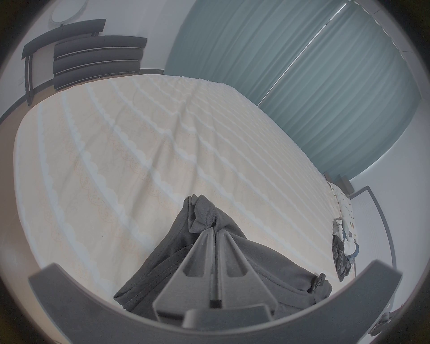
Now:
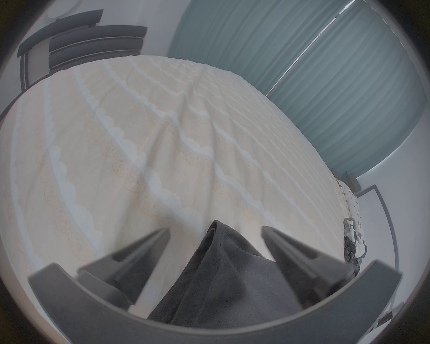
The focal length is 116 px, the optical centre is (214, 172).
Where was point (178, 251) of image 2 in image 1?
[169, 218]
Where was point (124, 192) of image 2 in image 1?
[138, 181]
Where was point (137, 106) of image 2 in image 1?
[143, 124]
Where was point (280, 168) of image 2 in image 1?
[256, 171]
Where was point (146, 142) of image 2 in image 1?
[151, 151]
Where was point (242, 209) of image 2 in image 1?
[215, 198]
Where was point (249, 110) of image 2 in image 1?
[234, 122]
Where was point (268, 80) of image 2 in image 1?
[260, 90]
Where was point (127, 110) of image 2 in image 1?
[137, 128]
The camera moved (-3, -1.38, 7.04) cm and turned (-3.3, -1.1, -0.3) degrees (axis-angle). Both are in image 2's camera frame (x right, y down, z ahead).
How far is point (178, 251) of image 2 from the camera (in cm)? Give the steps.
Same point in image 1: (169, 218)
Lens distortion: too large to triangulate
Estimated depth ~ 8.9 cm
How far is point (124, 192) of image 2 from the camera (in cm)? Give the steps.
Same point in image 1: (138, 181)
Lens distortion: too large to triangulate
Estimated depth ~ 8.5 cm
